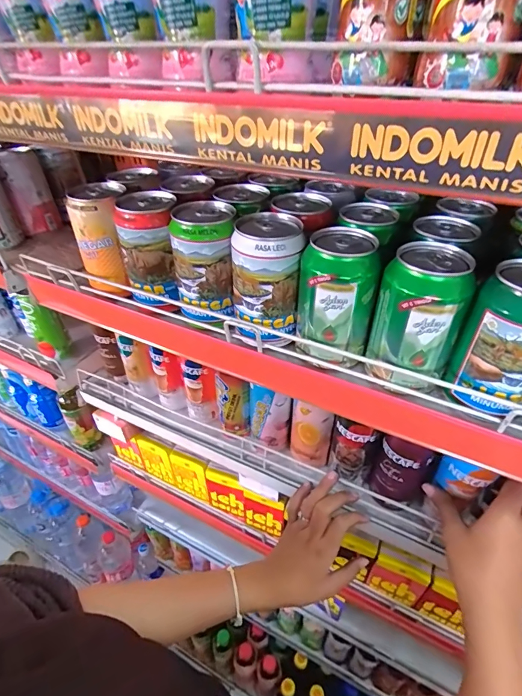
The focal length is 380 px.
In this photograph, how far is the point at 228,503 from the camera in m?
0.624

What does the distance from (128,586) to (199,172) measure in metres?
0.486

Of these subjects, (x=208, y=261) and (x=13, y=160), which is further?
(x=13, y=160)

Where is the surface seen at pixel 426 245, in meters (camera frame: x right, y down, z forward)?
(0.125, -0.078, 0.290)

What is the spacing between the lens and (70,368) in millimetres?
668

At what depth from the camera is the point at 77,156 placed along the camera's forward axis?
1.980ft

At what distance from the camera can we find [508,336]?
10.03 inches

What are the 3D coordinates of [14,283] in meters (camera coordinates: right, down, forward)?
(-0.344, -0.089, 0.536)

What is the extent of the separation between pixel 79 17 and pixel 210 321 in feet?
0.851

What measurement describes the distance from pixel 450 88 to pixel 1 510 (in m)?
1.815

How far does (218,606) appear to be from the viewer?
1.377ft

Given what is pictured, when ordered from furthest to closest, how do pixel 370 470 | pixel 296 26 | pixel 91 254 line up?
pixel 370 470 > pixel 91 254 > pixel 296 26

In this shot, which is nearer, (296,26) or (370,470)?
(296,26)

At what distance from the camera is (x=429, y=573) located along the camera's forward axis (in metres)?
0.472

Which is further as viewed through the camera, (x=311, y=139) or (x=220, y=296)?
(x=220, y=296)

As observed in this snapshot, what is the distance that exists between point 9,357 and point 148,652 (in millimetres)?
596

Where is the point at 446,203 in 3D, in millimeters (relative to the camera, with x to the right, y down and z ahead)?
(182, -142, 376)

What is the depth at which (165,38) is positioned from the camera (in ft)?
0.831

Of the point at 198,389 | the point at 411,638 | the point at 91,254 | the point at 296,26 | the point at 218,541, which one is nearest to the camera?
the point at 296,26

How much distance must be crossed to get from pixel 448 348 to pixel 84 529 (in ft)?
4.046

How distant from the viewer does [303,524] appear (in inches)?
17.54

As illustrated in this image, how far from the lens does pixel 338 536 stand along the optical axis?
422 mm

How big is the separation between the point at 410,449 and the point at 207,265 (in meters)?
0.273
